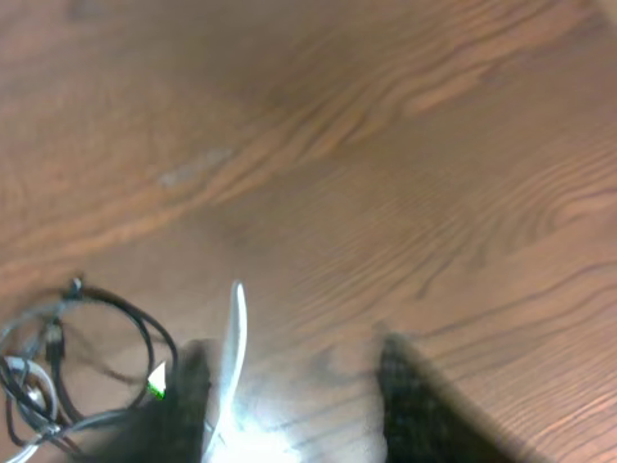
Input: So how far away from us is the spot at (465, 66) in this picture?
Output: 477 mm
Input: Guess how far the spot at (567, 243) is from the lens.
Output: 461 mm
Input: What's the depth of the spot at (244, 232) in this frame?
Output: 427 mm
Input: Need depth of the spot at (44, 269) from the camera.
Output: 401 mm
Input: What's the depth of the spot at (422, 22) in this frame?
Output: 479 mm
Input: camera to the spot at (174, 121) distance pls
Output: 435 mm
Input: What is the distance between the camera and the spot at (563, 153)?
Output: 475 mm
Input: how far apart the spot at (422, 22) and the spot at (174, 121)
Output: 301 mm
